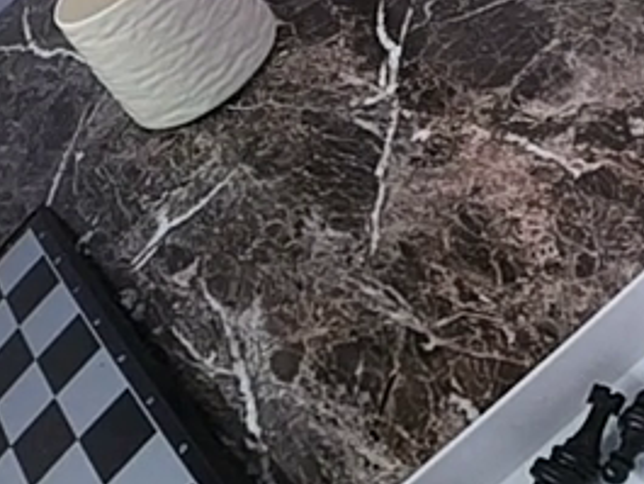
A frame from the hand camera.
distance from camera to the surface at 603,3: 0.361 m.
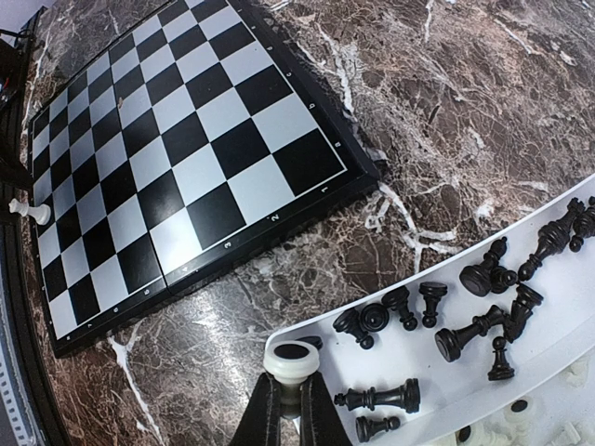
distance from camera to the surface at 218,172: 0.192 m.
